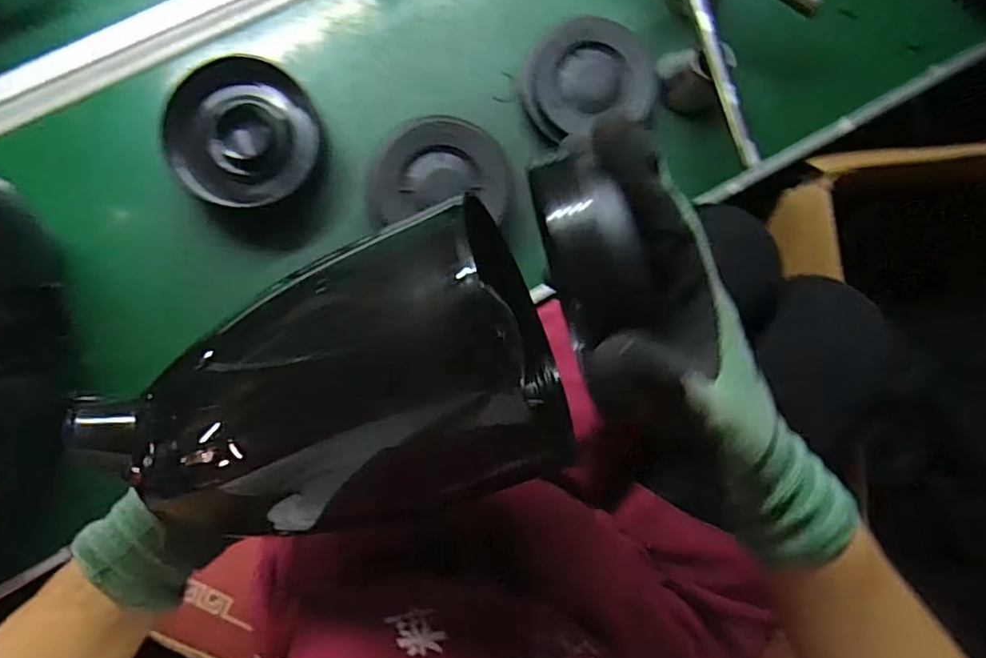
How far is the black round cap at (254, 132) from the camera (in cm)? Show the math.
Endpoints: (160, 132), (325, 132)
Real span ≈ 13.6 cm
Apparent span = 325 - 160 = 165 px
Focal length ≈ 610 px
Distance from the camera = focal length · real span / apparent span = 610 · 13.6 / 165 = 50.3 cm
